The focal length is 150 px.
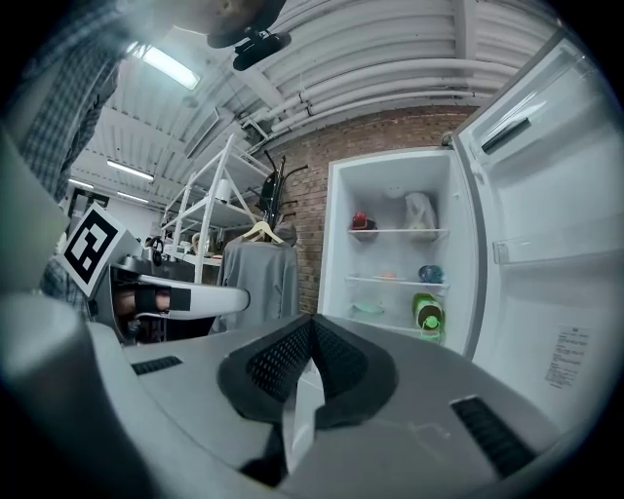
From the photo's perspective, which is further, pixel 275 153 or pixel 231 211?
pixel 275 153

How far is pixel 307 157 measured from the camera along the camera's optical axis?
54.91 inches

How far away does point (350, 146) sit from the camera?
1.16 m

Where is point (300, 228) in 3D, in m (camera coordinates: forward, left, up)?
(1.296, 0.102, 0.158)

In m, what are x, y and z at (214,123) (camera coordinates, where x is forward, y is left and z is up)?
(1.285, 1.207, 1.515)

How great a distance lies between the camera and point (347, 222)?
0.62 m

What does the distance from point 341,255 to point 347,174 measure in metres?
0.33

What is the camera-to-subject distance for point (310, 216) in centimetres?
126.0

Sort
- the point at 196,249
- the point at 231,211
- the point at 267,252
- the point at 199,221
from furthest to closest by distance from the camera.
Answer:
the point at 199,221 > the point at 231,211 > the point at 196,249 > the point at 267,252

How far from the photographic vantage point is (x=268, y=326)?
8.5 cm

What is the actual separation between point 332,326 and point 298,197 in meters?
1.38

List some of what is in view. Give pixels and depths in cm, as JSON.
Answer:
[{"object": "brick wall", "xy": [312, 206], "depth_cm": 126.6}, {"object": "white bag", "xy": [419, 210], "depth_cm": 56.1}, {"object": "green bottle", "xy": [426, 313], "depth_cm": 40.1}, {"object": "grey garment", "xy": [260, 274], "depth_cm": 71.2}, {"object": "pale shallow dish", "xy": [370, 309], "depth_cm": 65.9}]

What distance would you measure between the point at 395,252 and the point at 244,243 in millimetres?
850

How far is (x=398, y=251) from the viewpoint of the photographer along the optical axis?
74.7 cm

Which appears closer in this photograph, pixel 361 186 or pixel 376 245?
pixel 361 186

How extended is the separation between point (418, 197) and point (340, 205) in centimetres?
36.6

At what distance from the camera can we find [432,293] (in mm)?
566

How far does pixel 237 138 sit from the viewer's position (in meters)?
1.61
